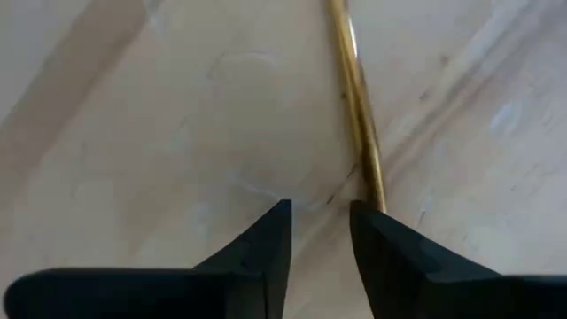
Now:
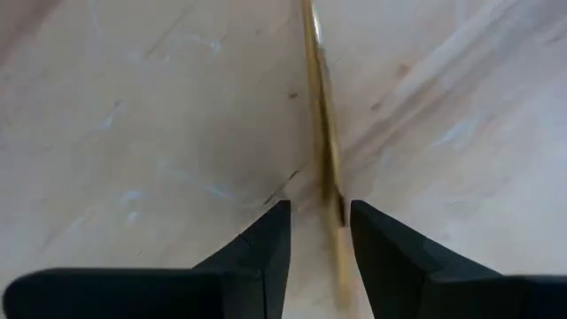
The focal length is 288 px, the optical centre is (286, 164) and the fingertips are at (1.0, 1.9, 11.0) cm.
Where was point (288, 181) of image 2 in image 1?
[346, 181]
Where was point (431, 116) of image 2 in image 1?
[478, 102]
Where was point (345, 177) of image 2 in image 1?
[395, 175]
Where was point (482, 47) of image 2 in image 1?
[518, 30]
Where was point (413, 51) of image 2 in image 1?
[451, 42]
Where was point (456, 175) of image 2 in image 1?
[509, 161]
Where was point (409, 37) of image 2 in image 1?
[446, 30]
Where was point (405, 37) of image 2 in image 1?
[442, 30]
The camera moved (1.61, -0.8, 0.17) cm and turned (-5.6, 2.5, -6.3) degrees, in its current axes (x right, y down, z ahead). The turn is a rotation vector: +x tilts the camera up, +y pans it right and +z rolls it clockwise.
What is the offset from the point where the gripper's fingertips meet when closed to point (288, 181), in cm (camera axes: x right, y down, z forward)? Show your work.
Match in image 1: (346, 181)
Lens distortion: small
Without the rotation = (346, 181) rotated by (5.6, -2.5, 6.3) degrees = (332, 159)
Disparity in x = 332 - 288 = 44 px
Pixels from centre = 332 - 286 = 46 px
Depth = (focal length * move right - pixels from centre * move ahead) / disparity = (288 * 1.61 - 46 * 0.17) / 44 = (463.68 - 7.82) / 44 = 455.86 / 44 = 10.4 cm
Right of the camera = (x - centre x) * depth / focal length = (288 - 286) * 10.4 / 288 = 0.1 cm
Down from the camera = (y - centre y) * depth / focal length = (181 - 164) * 10.4 / 288 = 0.6 cm
From the fingertips = (right, down, depth) - fingertips = (0.1, 0.6, 10.4) - (1.0, 1.9, 11.0) = (-0.9, -1.3, -0.6) cm
Is that point where the fingertips would close? maybe
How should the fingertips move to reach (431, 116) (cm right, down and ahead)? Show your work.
Match in image 1: (478, 102)
Lens distortion: small
Without the rotation = (478, 102) rotated by (5.6, -2.5, 6.3) degrees = (471, 95)
Disparity in x = 471 - 431 = 40 px
Pixels from centre = 471 - 286 = 185 px
Depth = (focal length * move right - pixels from centre * move ahead) / disparity = (288 * 1.61 - 185 * 0.17) / 40 = (463.68 - 31.45) / 40 = 432.23 / 40 = 10.8 cm
Right of the camera = (x - centre x) * depth / focal length = (431 - 286) * 10.8 / 288 = 5.4 cm
Down from the camera = (y - centre y) * depth / focal length = (116 - 164) * 10.8 / 288 = -1.8 cm
From the fingertips = (right, down, depth) - fingertips = (5.4, -1.8, 10.8) - (1.0, 1.9, 11.0) = (4.4, -3.7, -0.2) cm
Is that point where the fingertips would close? no
